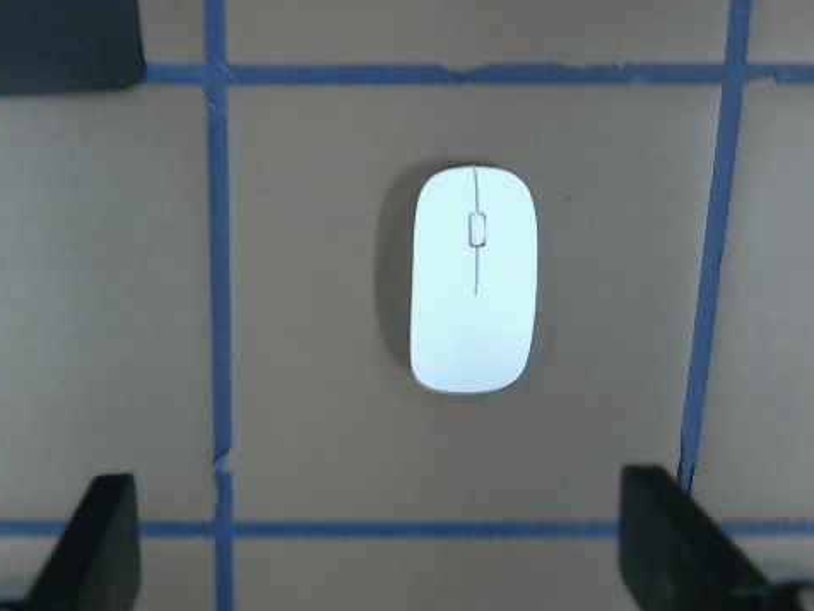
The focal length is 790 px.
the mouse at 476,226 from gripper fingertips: 211 mm
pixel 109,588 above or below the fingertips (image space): below
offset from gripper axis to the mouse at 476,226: 59 mm right and 27 mm up
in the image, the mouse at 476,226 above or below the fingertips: above
